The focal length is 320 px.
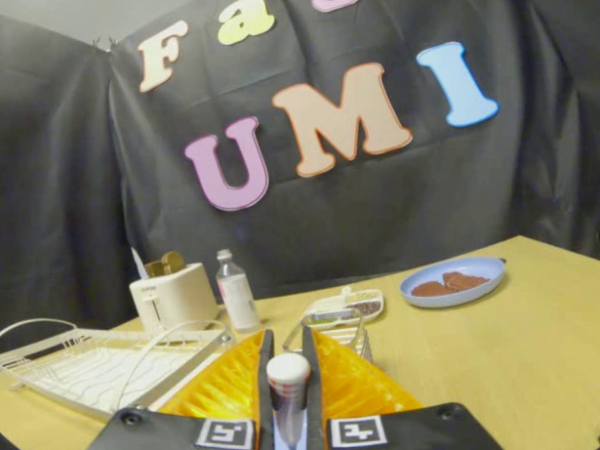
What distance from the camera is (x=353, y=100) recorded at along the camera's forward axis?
0.891 m

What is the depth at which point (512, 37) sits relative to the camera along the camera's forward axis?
654 millimetres

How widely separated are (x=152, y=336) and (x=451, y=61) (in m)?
1.151

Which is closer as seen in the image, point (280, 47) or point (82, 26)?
point (280, 47)

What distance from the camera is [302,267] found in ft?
3.327

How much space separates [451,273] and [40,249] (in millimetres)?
1088

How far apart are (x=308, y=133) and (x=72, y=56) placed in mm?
1106

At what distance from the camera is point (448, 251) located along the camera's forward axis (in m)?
0.848

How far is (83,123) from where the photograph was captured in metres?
0.955

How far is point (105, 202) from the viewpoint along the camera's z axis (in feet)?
3.308

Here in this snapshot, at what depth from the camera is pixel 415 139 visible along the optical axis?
857 mm

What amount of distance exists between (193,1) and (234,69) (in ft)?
1.760

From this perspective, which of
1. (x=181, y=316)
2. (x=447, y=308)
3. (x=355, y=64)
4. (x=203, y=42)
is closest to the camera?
(x=447, y=308)

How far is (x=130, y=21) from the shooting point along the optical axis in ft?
3.704

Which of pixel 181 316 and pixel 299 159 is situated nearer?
pixel 181 316

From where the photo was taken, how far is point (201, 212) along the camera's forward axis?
3.518 feet

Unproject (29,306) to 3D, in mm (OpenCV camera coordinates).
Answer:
(-761, 285, 633)

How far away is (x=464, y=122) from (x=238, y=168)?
729 millimetres

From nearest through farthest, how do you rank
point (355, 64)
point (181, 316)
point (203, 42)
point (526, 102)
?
point (181, 316)
point (526, 102)
point (355, 64)
point (203, 42)

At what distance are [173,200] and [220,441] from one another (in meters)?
1.123

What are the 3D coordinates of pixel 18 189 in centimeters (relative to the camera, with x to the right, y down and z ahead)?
(-85.6, -10.5, 68.2)

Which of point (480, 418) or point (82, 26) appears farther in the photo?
point (82, 26)

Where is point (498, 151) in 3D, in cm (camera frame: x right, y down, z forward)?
(55.7, -22.5, 75.1)
